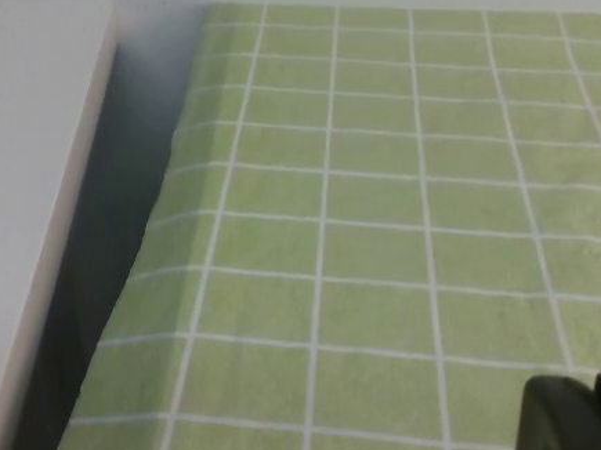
Prompt: Looking at this photo, would you say the green checked cloth at x=370, y=231 is nearer to the camera than point x=524, y=134? (yes/no)
Response: yes

Prompt: Is point x=152, y=98 nearer than 90 centimetres to the camera or not? (yes/no)
Response: yes

Prompt: What's the z-distance of point x=49, y=331 from the camera? Roughly is fine. Don't use digits.
Response: forty-one centimetres

